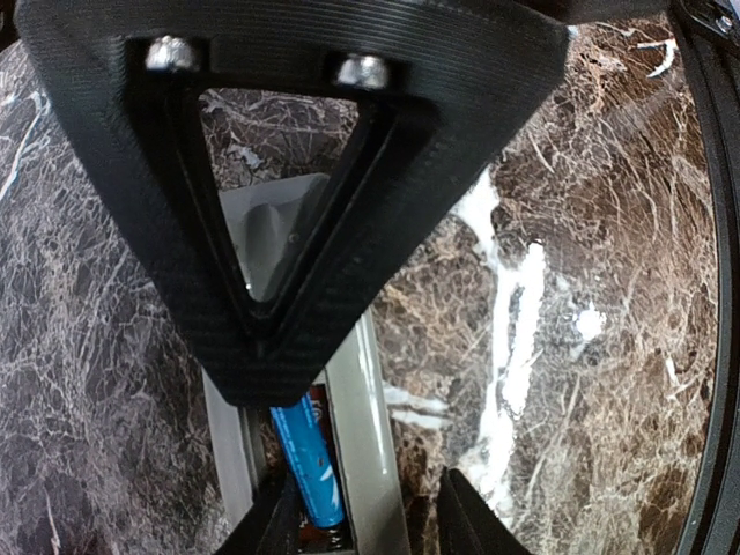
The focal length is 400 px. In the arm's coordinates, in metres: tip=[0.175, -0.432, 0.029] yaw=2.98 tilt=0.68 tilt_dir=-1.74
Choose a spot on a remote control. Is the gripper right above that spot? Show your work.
Remote control: at (367, 406)
Going straight down, the gripper lands at: (369, 489)
Error right in the picture ~ -0.001 m
Error up in the picture ~ 0.022 m
Picture right, in the arm's axes = (cos(yaw), sin(yaw)) = (cos(2.98), sin(2.98)) = (-0.987, 0.161)
Picture up, in the arm's axes = (-sin(yaw), cos(yaw)) = (-0.161, -0.987)
Move = error right * picture right + error up * picture up = -0.001 * (-0.987, 0.161) + 0.022 * (-0.161, -0.987) = (-0.003, -0.022) m
Target = tip + move = (0.175, -0.432) + (-0.003, -0.022) = (0.172, -0.454) m
Length of the move = sqrt((-0.003)**2 + (-0.022)**2) = 0.022 m
Lined up (within 0.02 m)? 0.022 >= 0.02, so no
